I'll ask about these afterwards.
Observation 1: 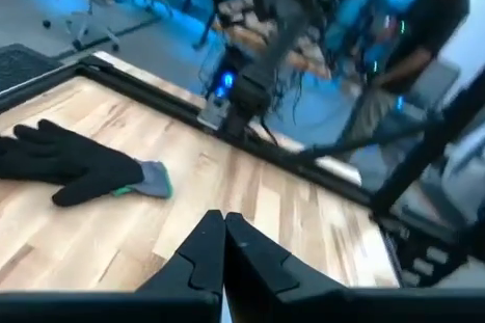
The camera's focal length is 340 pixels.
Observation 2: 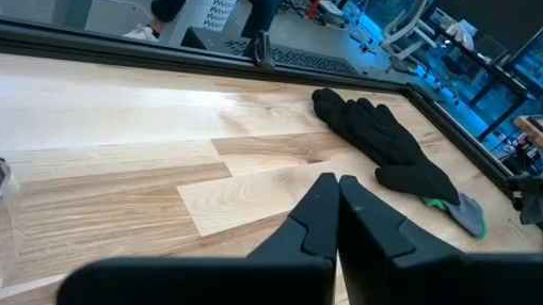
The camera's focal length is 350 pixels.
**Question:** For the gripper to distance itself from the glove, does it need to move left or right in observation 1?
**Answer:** right

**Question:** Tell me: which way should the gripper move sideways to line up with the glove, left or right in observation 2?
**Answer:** right

